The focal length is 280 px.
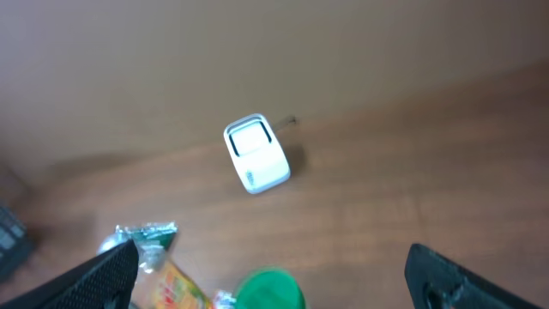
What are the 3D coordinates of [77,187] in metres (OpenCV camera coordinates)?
(-0.567, 0.099, 0.805)

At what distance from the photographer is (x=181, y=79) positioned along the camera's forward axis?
0.643 meters

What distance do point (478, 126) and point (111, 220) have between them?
0.735m

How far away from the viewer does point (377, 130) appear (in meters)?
0.544

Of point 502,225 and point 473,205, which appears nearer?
point 502,225

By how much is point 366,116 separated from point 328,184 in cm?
21.2

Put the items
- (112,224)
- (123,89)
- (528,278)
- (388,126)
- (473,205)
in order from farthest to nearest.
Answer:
1. (123,89)
2. (112,224)
3. (388,126)
4. (473,205)
5. (528,278)

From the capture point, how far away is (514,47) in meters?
0.522

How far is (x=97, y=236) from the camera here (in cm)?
57.3

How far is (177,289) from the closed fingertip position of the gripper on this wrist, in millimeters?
244

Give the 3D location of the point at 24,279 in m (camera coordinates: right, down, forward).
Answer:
(-0.480, 0.244, 0.535)

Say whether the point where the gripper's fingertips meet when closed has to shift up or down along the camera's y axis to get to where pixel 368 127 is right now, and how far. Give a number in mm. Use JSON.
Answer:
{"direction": "up", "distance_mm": 88}

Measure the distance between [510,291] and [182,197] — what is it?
0.526 m

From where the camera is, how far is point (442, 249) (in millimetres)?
319

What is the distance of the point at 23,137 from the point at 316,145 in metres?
0.857

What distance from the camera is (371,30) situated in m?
0.534

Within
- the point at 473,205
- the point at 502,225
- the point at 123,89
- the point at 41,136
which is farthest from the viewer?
the point at 41,136

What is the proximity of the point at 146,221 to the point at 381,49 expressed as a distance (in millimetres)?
584

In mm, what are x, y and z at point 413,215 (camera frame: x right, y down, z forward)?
(187, 82, 367)

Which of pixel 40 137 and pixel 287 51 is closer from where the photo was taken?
pixel 287 51

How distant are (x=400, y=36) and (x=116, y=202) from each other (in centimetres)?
72.2

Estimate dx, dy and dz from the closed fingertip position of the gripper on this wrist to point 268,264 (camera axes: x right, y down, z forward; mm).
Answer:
(-4, 117, 286)

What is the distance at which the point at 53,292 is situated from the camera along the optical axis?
2.39 inches

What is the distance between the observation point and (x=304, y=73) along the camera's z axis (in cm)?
60.0

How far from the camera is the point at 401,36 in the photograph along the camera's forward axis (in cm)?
53.4

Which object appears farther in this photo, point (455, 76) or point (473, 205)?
point (455, 76)

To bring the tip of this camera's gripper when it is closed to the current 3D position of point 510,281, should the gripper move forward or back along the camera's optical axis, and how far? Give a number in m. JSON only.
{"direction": "forward", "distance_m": 0.177}
